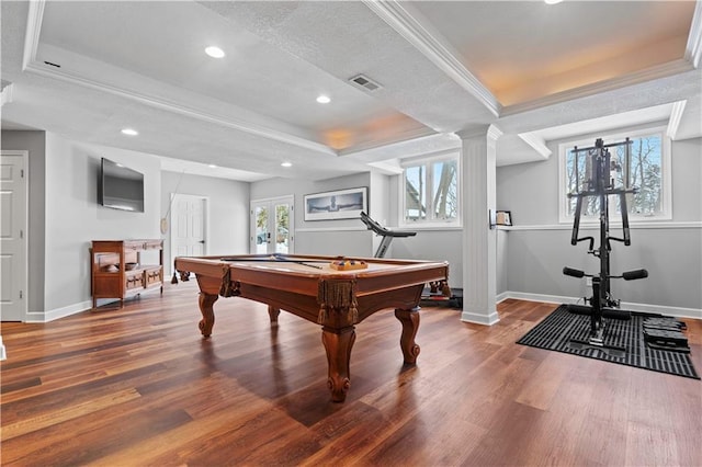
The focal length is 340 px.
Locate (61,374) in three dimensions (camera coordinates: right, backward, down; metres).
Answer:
(-2.07, -2.40, 1.01)

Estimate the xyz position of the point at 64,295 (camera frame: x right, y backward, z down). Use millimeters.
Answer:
(-3632, -4250, 785)

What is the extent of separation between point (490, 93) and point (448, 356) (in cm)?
250

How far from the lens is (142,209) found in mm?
5734

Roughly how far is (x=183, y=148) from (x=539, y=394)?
4799mm

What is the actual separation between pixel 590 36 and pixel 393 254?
171 inches

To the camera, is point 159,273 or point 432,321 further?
point 159,273

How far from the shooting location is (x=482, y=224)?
153 inches

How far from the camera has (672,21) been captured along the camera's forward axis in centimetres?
238

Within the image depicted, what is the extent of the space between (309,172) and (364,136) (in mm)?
1839

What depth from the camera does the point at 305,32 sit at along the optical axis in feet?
6.80

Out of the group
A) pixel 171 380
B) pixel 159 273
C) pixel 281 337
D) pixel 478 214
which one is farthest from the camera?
pixel 159 273

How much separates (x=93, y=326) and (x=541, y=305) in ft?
18.8

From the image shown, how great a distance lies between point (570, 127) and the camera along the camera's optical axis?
15.3 feet

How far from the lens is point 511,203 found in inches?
219

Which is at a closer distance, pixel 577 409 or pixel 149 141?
pixel 577 409

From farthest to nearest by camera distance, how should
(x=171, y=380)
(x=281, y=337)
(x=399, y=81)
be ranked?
1. (x=281, y=337)
2. (x=399, y=81)
3. (x=171, y=380)

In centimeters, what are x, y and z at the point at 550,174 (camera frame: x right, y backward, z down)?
(308, -519, -91)

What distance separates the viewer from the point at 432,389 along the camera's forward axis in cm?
217

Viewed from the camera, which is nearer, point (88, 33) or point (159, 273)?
point (88, 33)

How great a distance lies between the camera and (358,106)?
398cm

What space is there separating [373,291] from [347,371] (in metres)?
0.52

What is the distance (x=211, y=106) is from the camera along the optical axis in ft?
11.6
